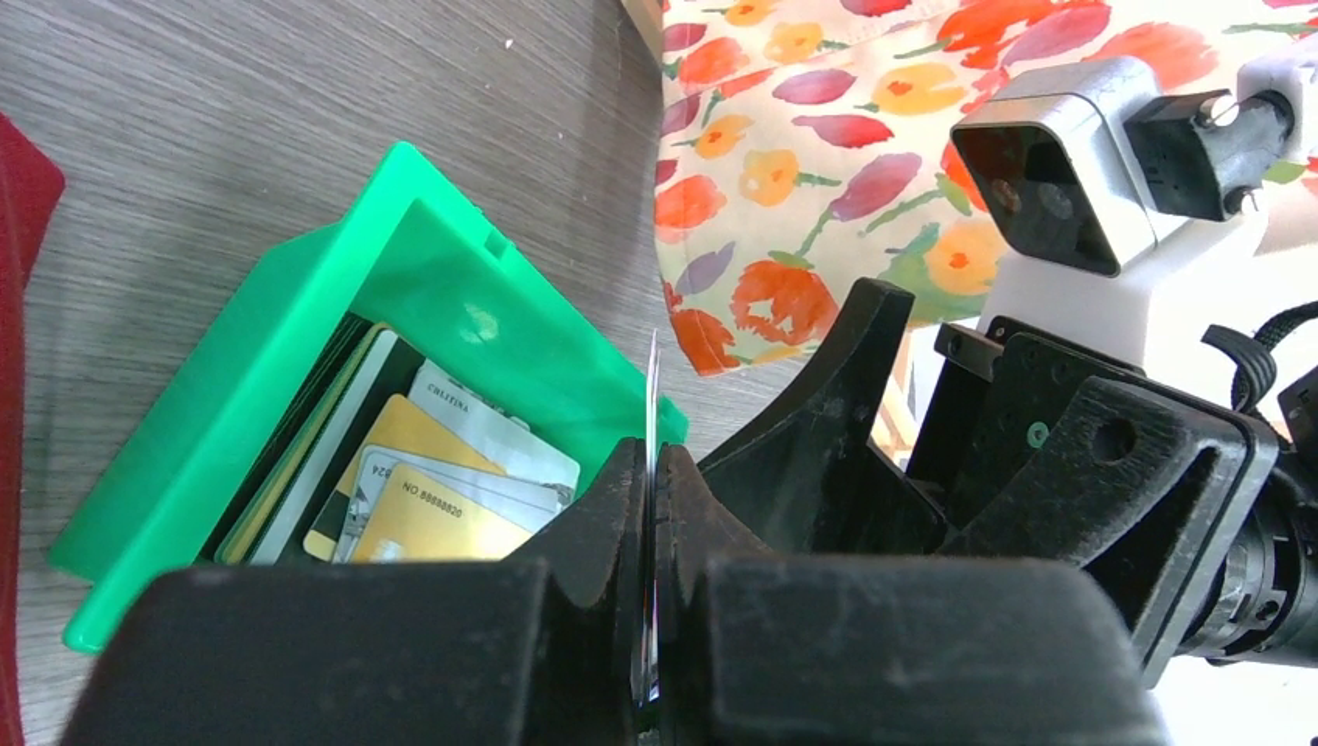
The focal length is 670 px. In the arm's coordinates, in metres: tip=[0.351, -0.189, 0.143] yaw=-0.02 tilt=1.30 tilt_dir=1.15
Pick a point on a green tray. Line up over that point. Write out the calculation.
Green tray: pixel (414, 264)
Going straight down, the gripper lands at: (381, 476)
Gap right in the picture ~ -0.016 m, ignoring height (the point only appears right of the landing spot because of the viewpoint)
Gap up in the picture ~ 0.056 m
Picture right, in the arm's axes = (cos(yaw), sin(yaw)) = (cos(-0.02), sin(-0.02)) = (1.000, -0.020)
Picture up, in the arm's axes = (-sin(yaw), cos(yaw)) = (0.020, 1.000)
Move = gap right * picture right + gap up * picture up = -0.016 * (1.000, -0.020) + 0.056 * (0.020, 1.000) = (-0.015, 0.056) m
New position = tip + move = (0.351, -0.189) + (-0.015, 0.056) = (0.336, -0.133) m
Length of the move = sqrt((-0.015)**2 + 0.056**2) = 0.058 m
Lined up to begin with (within 0.02 m)? 0.058 >= 0.02, so no
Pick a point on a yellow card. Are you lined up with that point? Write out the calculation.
Yellow card: pixel (428, 524)
Going straight down, the gripper lands at: (381, 476)
Gap right in the picture ~ 0.018 m
Gap up in the picture ~ -0.015 m
Picture right, in the arm's axes = (cos(yaw), sin(yaw)) = (cos(-0.02), sin(-0.02)) = (1.000, -0.020)
Picture up, in the arm's axes = (-sin(yaw), cos(yaw)) = (0.020, 1.000)
Move = gap right * picture right + gap up * picture up = 0.018 * (1.000, -0.020) + (-0.015) * (0.020, 1.000) = (0.018, -0.015) m
New position = tip + move = (0.351, -0.189) + (0.018, -0.015) = (0.369, -0.204) m
Length of the move = sqrt(0.018**2 + (-0.015)**2) = 0.023 m
Lined up (within 0.02 m)? 0.023 >= 0.02, so no
